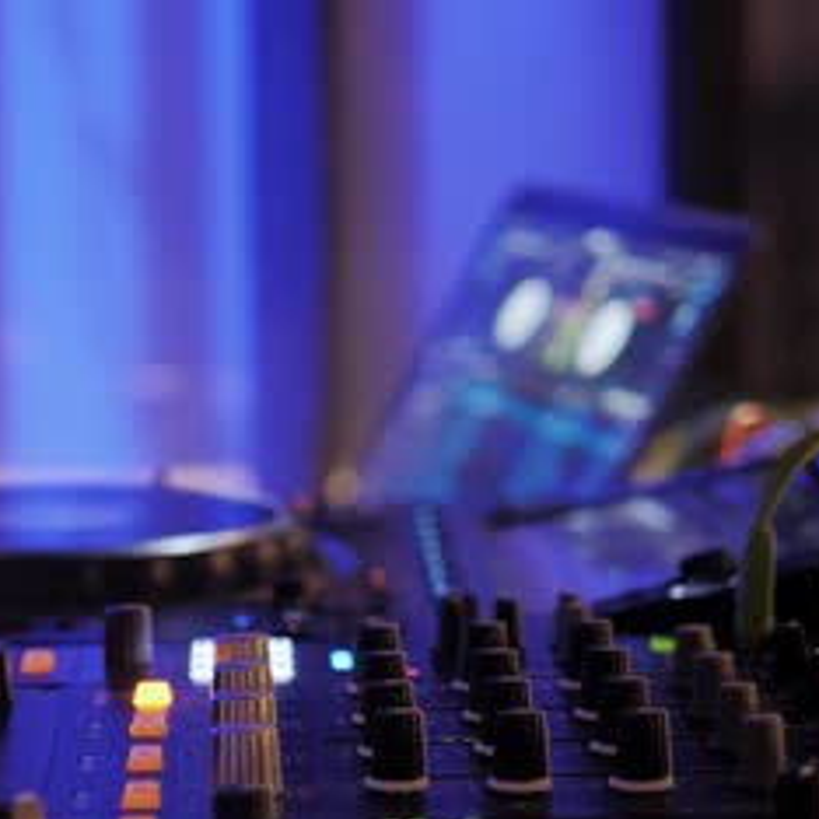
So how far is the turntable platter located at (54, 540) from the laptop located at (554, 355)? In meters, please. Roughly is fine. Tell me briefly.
Around 0.6 m, point to point.
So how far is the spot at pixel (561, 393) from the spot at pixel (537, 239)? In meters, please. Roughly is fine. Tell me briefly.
Around 0.2 m, point to point.
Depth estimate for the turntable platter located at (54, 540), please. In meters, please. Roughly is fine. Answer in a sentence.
The camera is 1.5 m from the turntable platter located at (54, 540).
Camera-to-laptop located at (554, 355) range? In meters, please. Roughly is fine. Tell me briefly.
About 2.0 m.
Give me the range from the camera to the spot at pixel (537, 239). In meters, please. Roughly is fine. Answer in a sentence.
It's about 2.1 m away.
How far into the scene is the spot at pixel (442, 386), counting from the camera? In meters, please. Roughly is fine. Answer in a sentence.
It's about 2.1 m away.
